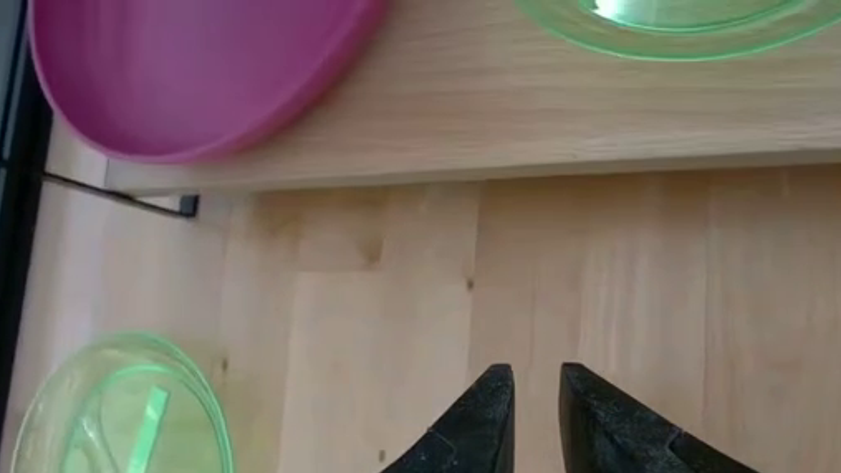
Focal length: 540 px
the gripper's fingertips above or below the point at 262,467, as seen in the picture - Above.
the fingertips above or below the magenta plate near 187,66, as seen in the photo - Below.
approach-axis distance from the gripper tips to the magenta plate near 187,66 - 15.4 cm.
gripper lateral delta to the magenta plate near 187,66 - 14.1 cm to the left.
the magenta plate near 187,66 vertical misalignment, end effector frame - 7.3 cm up.
